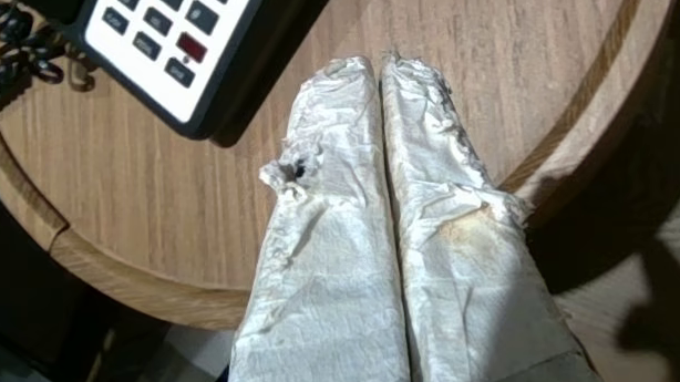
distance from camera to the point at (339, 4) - 317 mm
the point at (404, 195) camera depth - 95 mm
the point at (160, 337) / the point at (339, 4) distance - 540 mm
